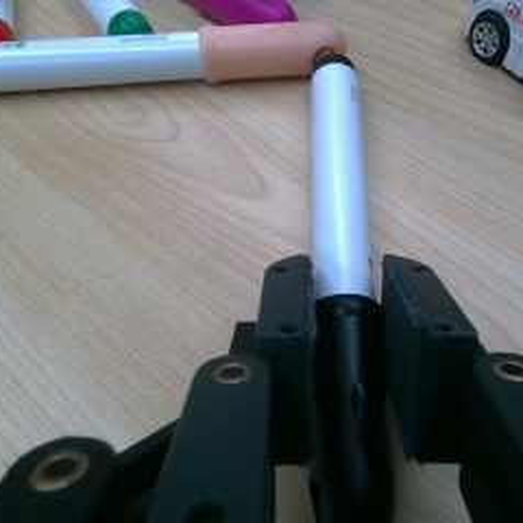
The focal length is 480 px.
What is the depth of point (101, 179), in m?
0.139
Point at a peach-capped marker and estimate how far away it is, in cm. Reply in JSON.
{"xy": [219, 53], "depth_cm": 14.8}
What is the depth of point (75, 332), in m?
0.113
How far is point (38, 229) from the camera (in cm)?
12.9
